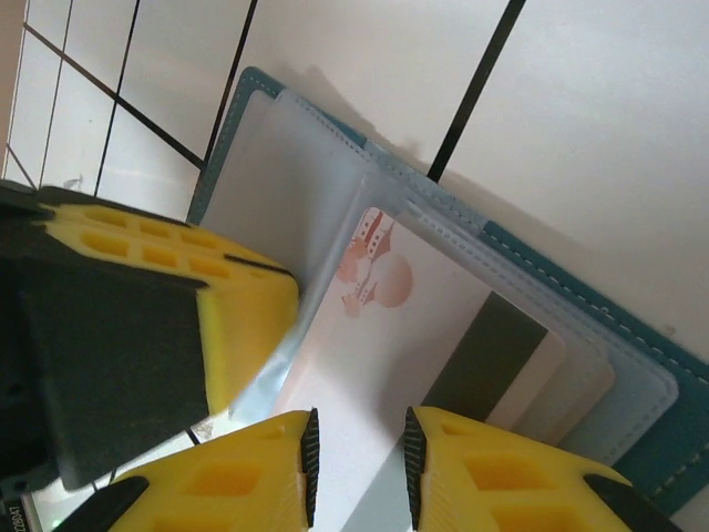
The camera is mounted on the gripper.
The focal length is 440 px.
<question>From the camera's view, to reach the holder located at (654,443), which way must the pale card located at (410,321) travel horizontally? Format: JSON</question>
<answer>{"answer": "right"}</answer>
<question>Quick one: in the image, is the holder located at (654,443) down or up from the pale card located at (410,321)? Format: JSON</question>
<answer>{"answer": "down"}</answer>
